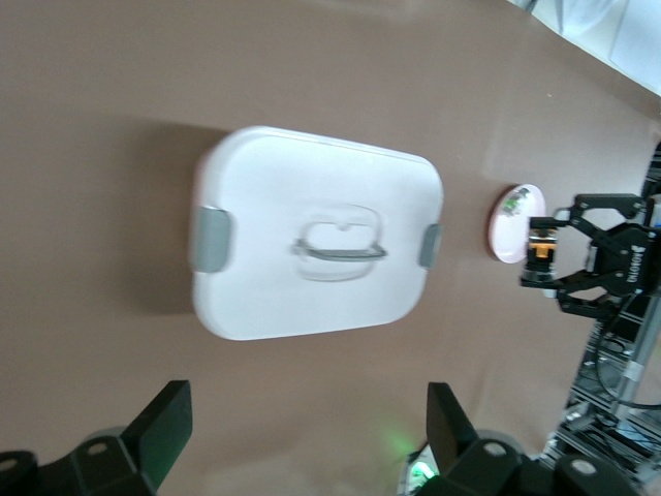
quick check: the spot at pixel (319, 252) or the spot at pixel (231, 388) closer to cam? spot at pixel (319, 252)
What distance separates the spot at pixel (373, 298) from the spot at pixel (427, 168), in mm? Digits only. 186
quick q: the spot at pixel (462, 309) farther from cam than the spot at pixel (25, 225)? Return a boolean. true
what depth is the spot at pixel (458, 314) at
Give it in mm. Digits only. 905
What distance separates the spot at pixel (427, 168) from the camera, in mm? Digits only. 527
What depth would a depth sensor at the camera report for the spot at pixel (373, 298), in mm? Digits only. 545
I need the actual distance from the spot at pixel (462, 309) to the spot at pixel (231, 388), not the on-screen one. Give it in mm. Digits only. 536
